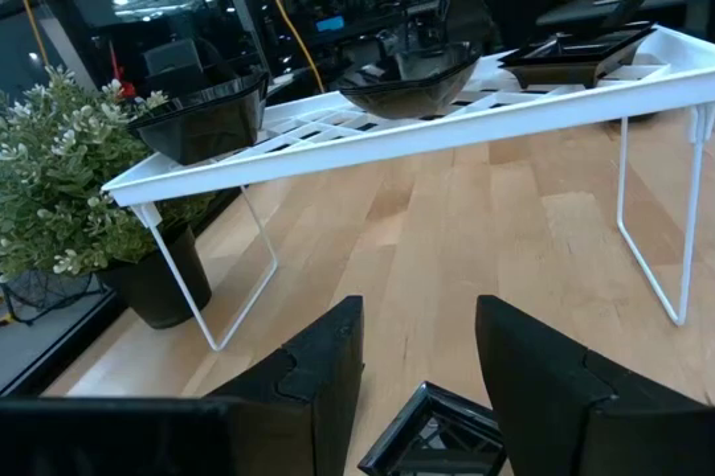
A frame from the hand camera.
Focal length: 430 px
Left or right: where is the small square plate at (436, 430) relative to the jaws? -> right
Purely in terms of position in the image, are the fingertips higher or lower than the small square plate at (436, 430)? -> higher
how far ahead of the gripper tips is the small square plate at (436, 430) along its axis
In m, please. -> 0.090
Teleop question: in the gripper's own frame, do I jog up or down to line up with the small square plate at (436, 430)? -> down
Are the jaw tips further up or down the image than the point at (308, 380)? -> up
